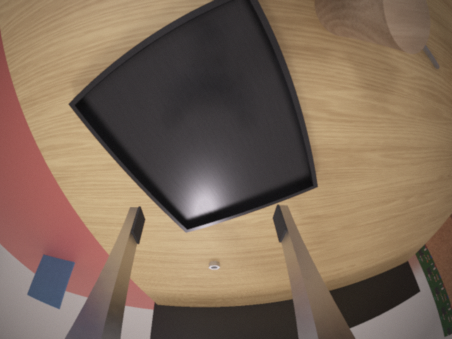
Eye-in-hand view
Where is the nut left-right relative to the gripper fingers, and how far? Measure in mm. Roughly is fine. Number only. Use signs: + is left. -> -13
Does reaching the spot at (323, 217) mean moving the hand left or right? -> right
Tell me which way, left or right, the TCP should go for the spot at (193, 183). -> left
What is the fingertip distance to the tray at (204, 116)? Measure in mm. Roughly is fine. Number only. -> 74
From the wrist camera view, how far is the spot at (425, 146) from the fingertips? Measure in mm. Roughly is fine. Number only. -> 308
